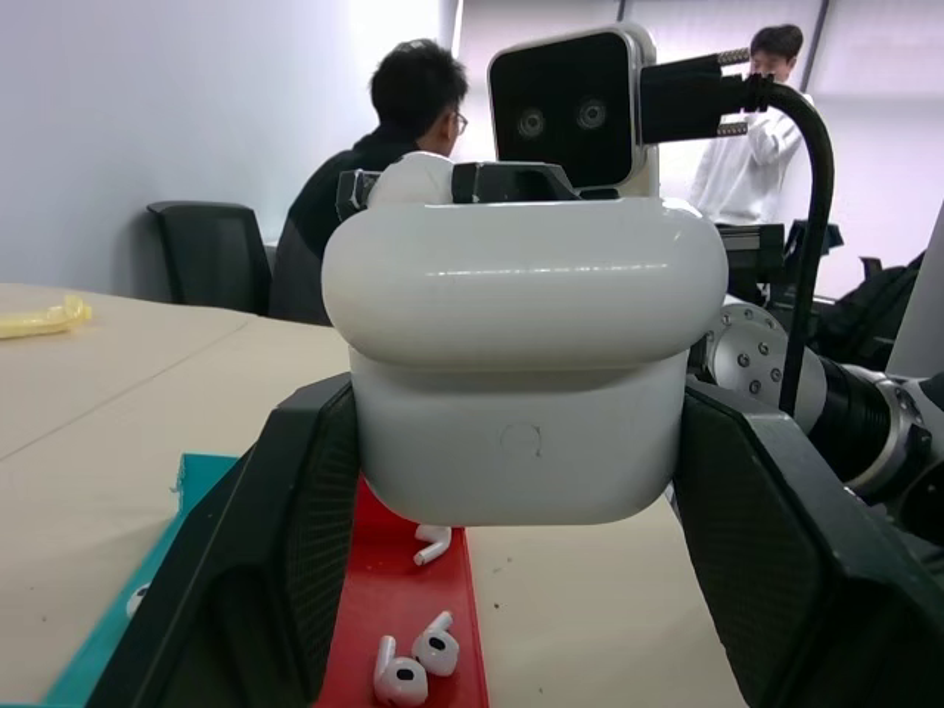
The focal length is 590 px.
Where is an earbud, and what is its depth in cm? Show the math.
Location: (398, 677)
Edge pixels: (375, 671), (425, 671)
Size in the image = 425 - 375 = 50 px
Real size: about 1.9 cm
Distance = focal length * real size / size in the image = 590 * 1.9 / 50 = 22.4 cm
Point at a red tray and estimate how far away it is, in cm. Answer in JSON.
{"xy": [398, 596], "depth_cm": 27.7}
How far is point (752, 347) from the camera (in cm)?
24.0
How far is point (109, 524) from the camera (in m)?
0.320
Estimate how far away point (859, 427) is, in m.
0.245
